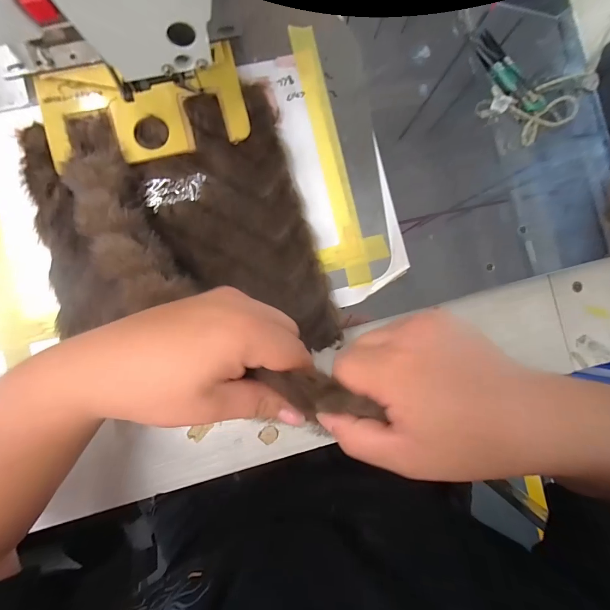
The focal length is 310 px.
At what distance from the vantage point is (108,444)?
1.025 ft

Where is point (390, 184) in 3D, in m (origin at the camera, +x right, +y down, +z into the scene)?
(0.088, -0.124, 0.316)

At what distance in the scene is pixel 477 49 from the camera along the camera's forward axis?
1.064 ft

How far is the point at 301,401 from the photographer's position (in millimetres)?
191

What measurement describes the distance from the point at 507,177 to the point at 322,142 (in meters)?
0.201

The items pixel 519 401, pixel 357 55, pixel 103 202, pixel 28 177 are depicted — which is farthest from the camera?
pixel 357 55

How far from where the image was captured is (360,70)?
319 mm

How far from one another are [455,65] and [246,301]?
13.54 inches

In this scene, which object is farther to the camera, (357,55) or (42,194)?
(357,55)

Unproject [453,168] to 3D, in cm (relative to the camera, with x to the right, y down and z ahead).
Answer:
(15.7, -14.5, 32.6)

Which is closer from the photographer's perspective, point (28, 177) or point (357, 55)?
point (28, 177)

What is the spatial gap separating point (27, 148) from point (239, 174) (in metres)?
0.192

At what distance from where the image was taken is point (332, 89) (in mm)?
313

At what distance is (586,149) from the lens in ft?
1.078

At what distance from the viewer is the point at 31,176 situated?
28.0 cm

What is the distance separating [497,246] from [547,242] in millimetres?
58

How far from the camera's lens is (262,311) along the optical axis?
18.8 cm

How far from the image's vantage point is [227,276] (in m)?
0.286

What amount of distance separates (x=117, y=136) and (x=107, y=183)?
0.061 m

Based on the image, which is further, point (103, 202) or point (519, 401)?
point (103, 202)

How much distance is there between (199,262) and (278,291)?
77 mm

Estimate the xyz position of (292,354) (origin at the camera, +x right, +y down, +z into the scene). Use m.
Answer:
(-0.008, 0.031, 0.194)

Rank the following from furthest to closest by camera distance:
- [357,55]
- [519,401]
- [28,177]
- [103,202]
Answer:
[357,55] > [28,177] > [103,202] > [519,401]
